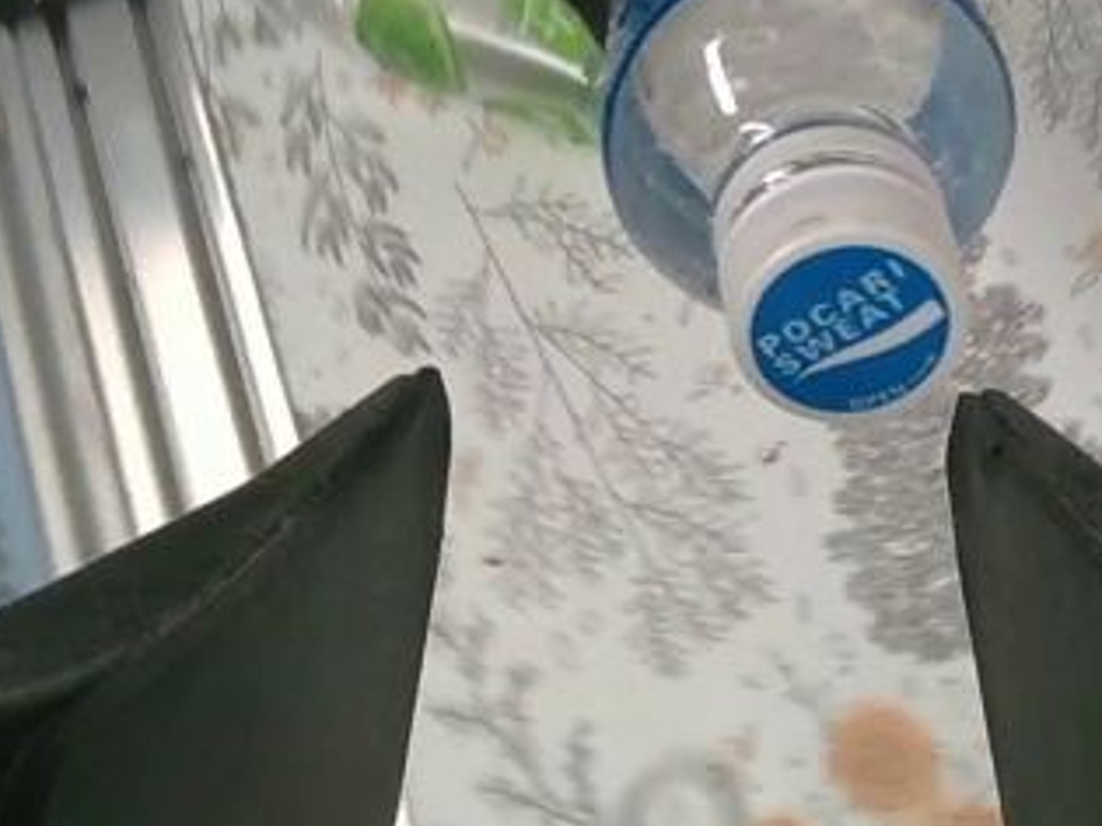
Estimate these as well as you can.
> Find the true width of the white cap.
3 cm
> Need depth of the white cap from the camera.
16 cm
